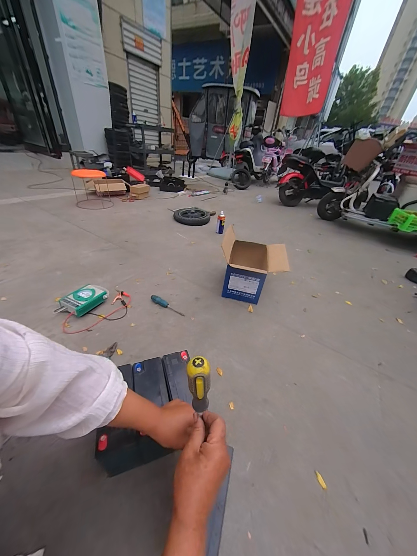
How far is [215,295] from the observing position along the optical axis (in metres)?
1.070

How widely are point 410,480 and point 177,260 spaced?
1.275m

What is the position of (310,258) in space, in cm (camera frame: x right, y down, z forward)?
(82.2, -16.2, 161.6)

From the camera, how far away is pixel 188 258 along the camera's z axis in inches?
53.81

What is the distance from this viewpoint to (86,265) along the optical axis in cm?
117.7

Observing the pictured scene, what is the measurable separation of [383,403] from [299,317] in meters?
0.420

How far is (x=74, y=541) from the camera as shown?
40.0 cm

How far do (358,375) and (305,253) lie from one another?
1.105 m

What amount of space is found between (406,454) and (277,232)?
1605 millimetres

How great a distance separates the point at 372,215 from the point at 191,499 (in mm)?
2804

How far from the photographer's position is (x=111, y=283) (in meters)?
1.077

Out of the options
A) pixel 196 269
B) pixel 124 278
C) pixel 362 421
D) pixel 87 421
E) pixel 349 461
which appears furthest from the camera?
pixel 196 269

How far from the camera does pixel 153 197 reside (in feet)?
8.252

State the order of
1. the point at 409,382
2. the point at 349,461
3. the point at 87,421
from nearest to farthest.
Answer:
the point at 87,421
the point at 349,461
the point at 409,382

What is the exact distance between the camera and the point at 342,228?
219.7cm

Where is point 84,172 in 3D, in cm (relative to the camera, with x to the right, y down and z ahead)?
(-117.8, -100.6, 193.3)

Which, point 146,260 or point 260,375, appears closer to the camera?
point 260,375

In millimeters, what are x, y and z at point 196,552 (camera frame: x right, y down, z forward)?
(-13, 316, 232)

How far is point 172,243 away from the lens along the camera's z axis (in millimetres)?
1499

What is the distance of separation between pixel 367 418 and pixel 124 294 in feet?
3.475

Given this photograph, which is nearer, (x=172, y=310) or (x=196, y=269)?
(x=172, y=310)

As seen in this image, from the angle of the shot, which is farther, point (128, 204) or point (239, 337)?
point (128, 204)

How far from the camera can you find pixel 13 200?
203.4cm
